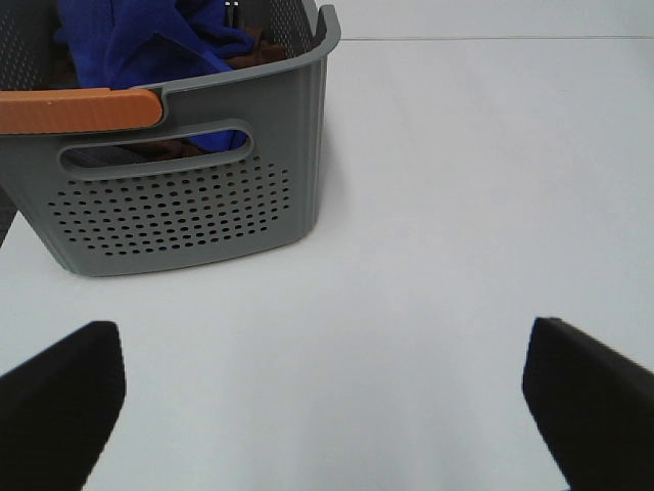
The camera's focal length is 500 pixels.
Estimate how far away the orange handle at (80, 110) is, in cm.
29.3
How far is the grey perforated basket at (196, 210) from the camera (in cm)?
38.1
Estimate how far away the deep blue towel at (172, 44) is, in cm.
49.5
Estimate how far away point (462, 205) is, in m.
0.499
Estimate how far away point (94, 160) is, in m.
0.358
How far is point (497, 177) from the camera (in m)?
0.526
